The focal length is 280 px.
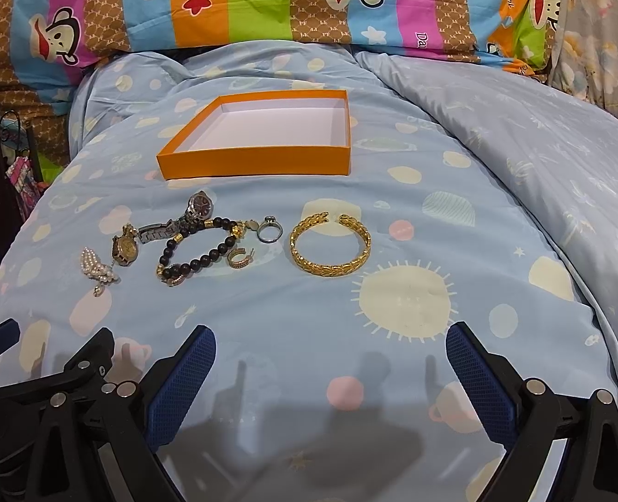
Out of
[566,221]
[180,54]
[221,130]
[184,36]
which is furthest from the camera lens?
[180,54]

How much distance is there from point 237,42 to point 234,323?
2.133 feet

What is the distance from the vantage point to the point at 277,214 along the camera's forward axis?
234 millimetres

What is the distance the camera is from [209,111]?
374 millimetres

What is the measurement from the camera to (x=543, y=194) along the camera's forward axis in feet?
0.67

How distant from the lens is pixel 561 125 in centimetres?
34.7

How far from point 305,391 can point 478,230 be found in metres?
0.18

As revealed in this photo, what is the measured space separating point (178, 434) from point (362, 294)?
14.2cm

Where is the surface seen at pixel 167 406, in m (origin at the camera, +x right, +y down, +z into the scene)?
(-0.044, 0.047, 0.070)

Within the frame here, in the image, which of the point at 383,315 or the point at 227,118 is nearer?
the point at 383,315

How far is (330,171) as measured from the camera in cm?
26.7

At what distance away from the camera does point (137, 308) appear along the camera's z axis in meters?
0.18

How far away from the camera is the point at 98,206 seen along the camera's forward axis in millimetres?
267

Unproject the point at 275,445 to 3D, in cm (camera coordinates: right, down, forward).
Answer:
(-1.9, 9.8, 12.0)

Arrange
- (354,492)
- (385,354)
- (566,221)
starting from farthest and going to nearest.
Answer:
(566,221) > (385,354) > (354,492)

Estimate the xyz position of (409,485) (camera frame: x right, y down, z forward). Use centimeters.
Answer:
(4.6, 11.5, 9.8)

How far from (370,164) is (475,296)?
0.575ft

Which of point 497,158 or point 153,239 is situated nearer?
point 153,239

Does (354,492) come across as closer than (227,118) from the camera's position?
Yes

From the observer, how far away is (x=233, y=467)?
0.11 metres

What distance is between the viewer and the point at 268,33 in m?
0.52

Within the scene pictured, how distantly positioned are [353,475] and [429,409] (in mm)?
53

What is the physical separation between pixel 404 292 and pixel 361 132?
0.792ft
